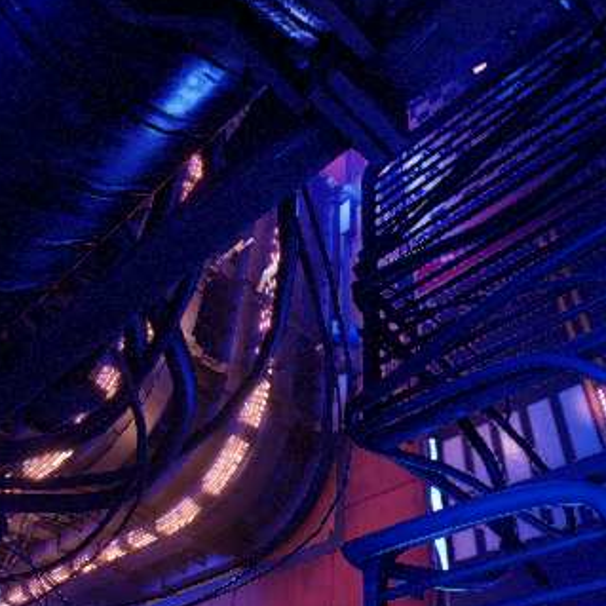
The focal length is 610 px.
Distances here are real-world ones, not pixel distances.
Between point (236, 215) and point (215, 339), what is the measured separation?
20495mm

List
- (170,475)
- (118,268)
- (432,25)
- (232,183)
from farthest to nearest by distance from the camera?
(170,475)
(118,268)
(232,183)
(432,25)

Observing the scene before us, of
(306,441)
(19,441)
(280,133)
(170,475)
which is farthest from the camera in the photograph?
(306,441)

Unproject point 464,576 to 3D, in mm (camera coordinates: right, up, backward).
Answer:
(714, -1192, -2677)

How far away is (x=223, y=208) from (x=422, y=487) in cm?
1843

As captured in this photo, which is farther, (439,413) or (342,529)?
(342,529)

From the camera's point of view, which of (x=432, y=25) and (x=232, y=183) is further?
(x=232, y=183)

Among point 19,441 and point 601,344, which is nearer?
point 601,344

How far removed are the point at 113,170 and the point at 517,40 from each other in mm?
3997

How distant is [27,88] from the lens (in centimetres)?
235

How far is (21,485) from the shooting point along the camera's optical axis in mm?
6802

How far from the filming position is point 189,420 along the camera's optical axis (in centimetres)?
541

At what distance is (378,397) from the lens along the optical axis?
3.58 m

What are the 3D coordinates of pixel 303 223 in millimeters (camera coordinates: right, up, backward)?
(67, 4006, -29893)

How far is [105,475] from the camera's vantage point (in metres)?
6.61

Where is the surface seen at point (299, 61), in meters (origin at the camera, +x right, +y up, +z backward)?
(-0.01, 0.99, -2.44)

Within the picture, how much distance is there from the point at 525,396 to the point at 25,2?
60.5ft

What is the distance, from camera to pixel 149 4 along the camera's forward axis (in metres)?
1.90

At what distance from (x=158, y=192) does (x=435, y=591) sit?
648 inches

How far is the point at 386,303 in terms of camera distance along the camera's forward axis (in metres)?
4.19

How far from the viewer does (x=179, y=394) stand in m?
5.10

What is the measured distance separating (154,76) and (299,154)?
661 mm

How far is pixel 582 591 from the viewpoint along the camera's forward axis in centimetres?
228
